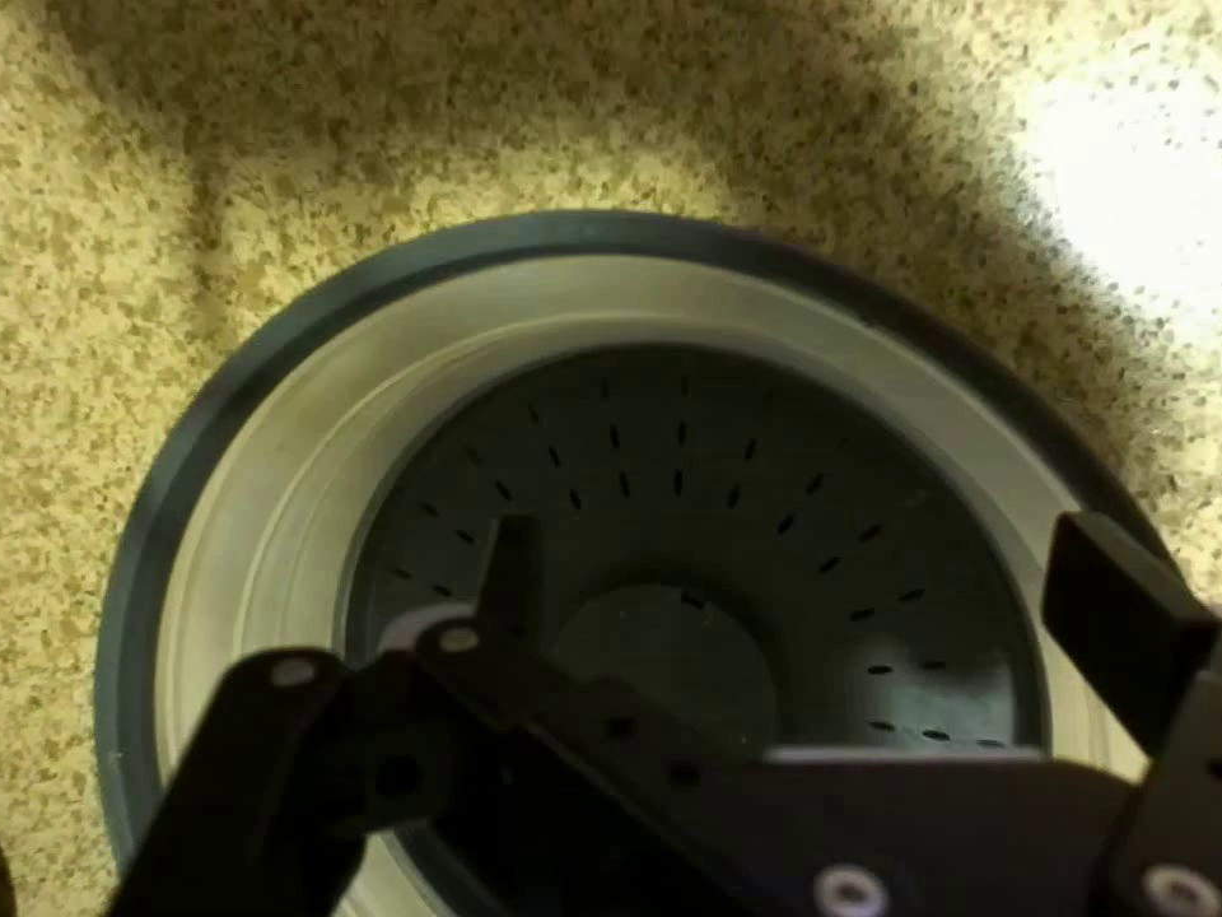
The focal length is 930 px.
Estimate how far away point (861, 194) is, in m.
0.26
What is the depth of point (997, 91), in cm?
25.1
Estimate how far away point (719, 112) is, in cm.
26.8
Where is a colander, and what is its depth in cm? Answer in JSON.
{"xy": [792, 473], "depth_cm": 25.3}
